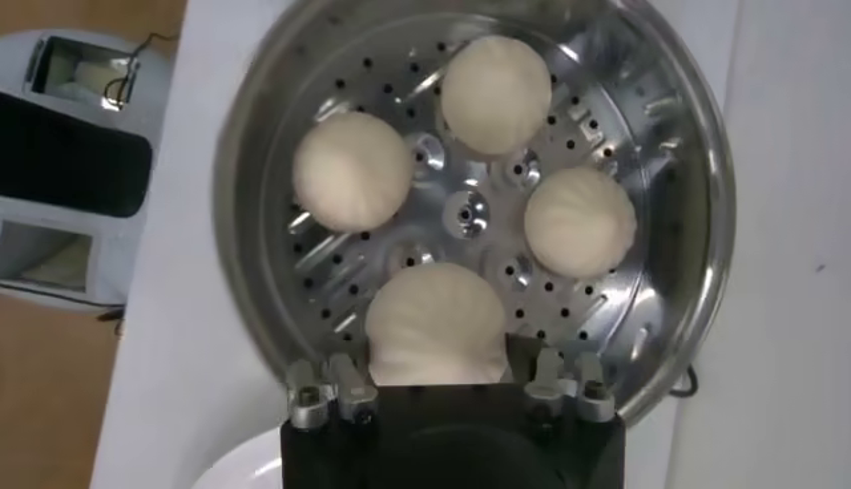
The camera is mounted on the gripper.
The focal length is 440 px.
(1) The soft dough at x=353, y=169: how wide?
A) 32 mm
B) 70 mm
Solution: B
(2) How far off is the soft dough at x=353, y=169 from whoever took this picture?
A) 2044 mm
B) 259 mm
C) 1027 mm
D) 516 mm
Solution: B
